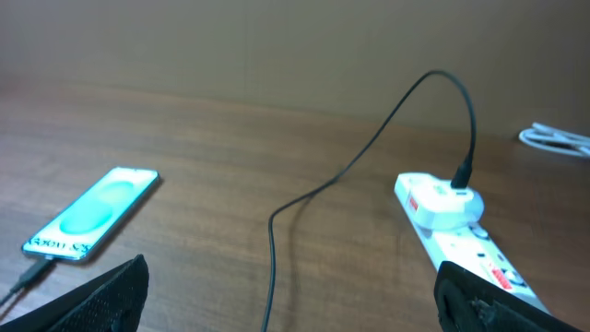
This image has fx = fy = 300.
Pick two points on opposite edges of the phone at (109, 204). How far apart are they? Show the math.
Physical span ≈ 14.5 cm
Edge pixels: (49, 256), (151, 169)
Apparent span = √((151 - 49)² + (256 - 169)²) = 134 px
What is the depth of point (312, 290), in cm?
26.7
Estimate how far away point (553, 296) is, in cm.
27.3
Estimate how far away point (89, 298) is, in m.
0.068
